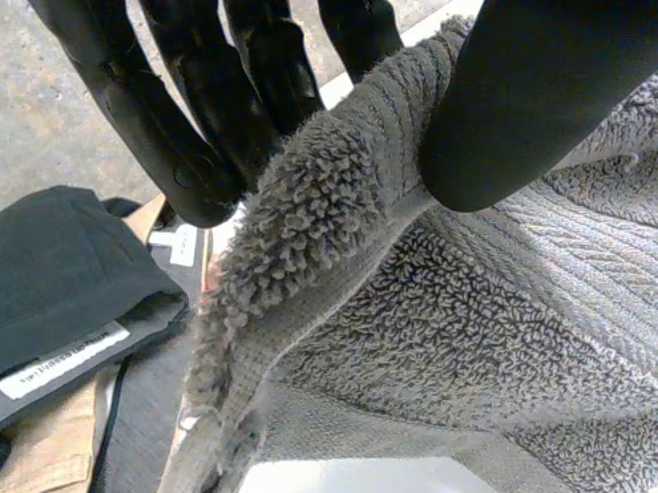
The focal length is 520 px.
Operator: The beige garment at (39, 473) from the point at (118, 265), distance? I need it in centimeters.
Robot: 14 centimeters
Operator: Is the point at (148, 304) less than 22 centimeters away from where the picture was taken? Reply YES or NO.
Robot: NO
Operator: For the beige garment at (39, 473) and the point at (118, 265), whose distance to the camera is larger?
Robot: The point at (118, 265)
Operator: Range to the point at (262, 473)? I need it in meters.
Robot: 0.26 meters
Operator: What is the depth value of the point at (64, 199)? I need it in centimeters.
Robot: 44 centimeters
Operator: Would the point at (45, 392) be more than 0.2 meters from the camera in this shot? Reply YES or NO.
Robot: YES
